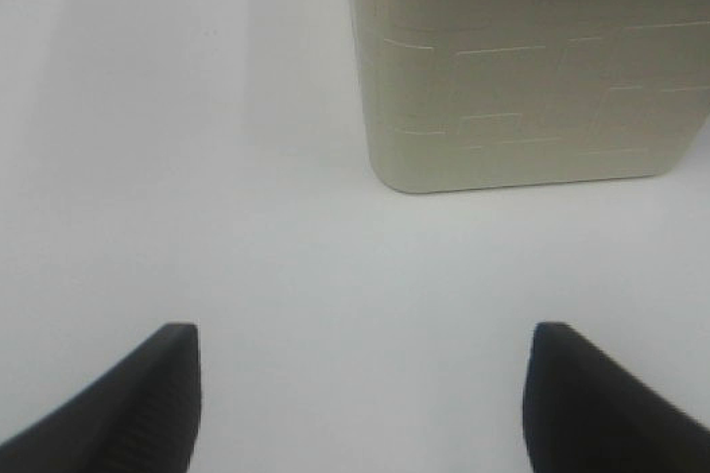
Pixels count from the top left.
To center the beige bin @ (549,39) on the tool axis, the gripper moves 0.099 m to the right and 0.025 m up.
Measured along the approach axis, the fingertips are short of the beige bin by 0.243 m.
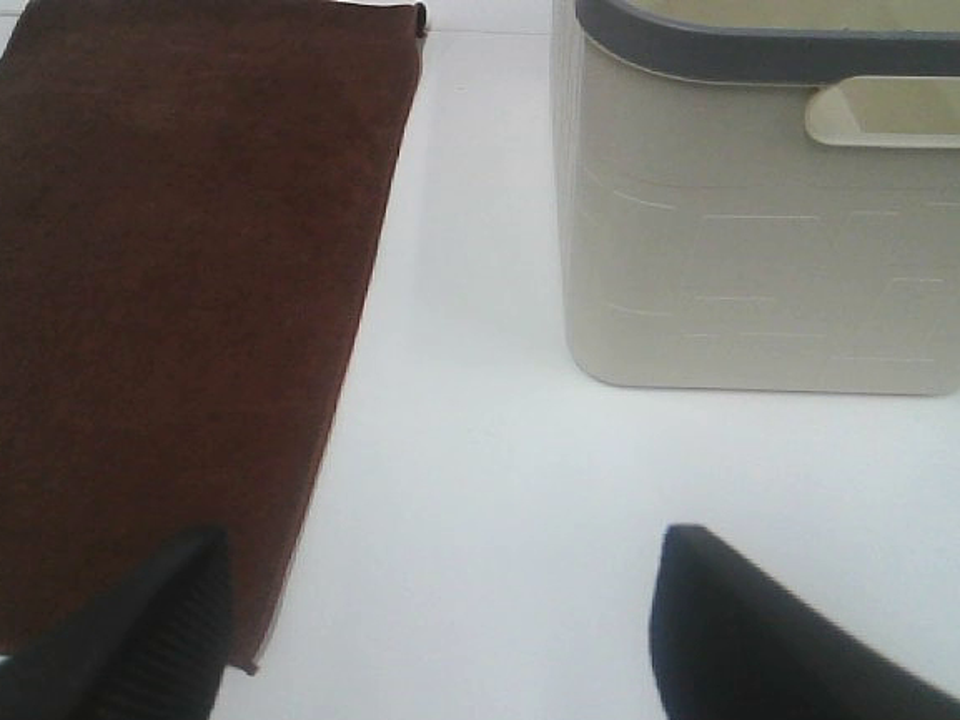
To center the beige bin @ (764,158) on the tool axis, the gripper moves 0.125 m to the right and 0.035 m up.
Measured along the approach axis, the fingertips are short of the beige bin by 0.215 m.
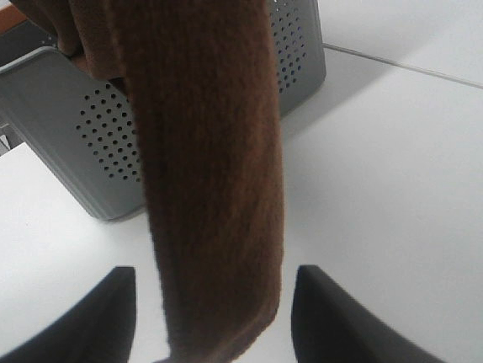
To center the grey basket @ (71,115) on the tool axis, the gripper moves 0.118 m to the left and 0.000 m up.
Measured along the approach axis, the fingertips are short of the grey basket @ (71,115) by 0.264 m.
